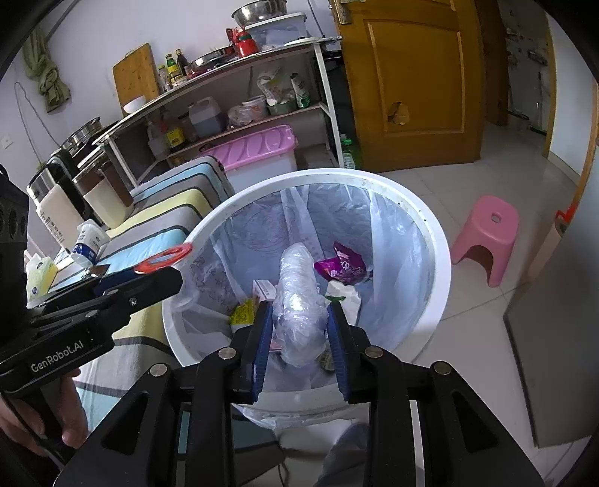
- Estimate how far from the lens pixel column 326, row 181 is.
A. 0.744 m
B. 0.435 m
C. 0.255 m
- C. 0.255 m
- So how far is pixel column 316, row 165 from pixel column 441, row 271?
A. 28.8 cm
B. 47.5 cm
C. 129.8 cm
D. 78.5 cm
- C. 129.8 cm
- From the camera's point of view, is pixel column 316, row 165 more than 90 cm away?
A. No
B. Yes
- B. Yes
